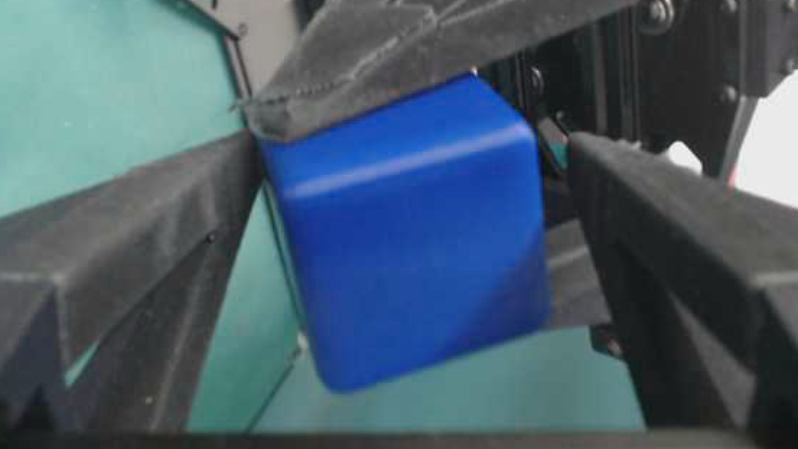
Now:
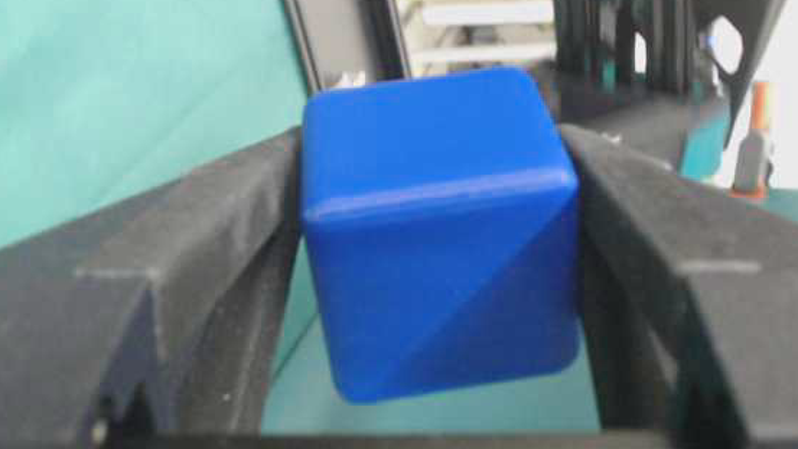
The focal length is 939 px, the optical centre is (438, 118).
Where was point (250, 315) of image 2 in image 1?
on the gripper
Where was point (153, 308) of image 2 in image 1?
on the gripper
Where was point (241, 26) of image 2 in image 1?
[186, 101]
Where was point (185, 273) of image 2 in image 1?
on the gripper
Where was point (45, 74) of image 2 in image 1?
out of view
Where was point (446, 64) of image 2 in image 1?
hidden
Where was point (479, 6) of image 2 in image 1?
hidden
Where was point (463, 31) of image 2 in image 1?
hidden
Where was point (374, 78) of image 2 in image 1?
hidden
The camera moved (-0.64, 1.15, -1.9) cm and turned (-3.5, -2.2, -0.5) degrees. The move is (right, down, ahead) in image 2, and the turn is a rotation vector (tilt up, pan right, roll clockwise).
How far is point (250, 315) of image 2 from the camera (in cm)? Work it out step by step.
Same point in image 1: it moves with the camera, so can't triangulate
Depth ≈ 13.0 cm
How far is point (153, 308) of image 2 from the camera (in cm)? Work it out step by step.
Same point in image 1: it moves with the camera, so can't triangulate
Depth ≈ 9.3 cm
